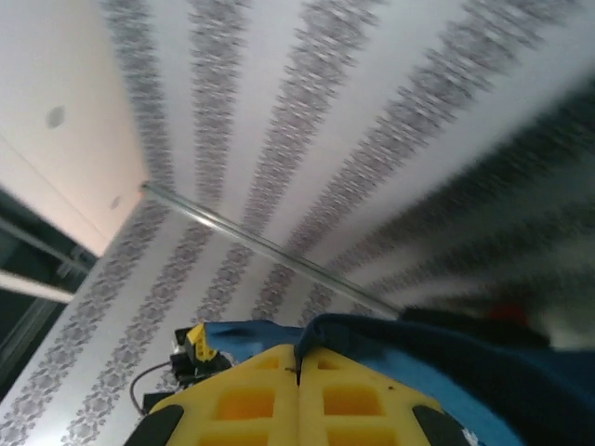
Give the depth of point column 166, row 405 relative to the camera. In metres, please.
Answer:
Point column 166, row 405 has a depth from the camera of 0.065 m.
In terms of depth, which comes first from the camera: point column 28, row 200 or point column 593, row 131?
Answer:
Of the two, point column 28, row 200 and point column 593, row 131, the one nearest the camera is point column 593, row 131.
Identify whichever of point column 232, row 244 and point column 433, row 323 lies farther from the camera.
Answer:
In terms of distance to the camera, between point column 232, row 244 and point column 433, row 323 the larger belongs to point column 232, row 244.
Not the pixel distance, the real one: how far is point column 166, row 405 from point column 90, row 97? In metres, please.
Answer:
Taking depth into account, point column 166, row 405 and point column 90, row 97 are 2.588 m apart.
From the camera's point of view, is point column 383, row 22 more than 0.7 m away? Answer yes or no.
Answer:
no
Give me the range from the camera to point column 90, row 97. In metres, please.
Answer:
Relative to the camera, point column 90, row 97 sits at a depth of 2.191 m.
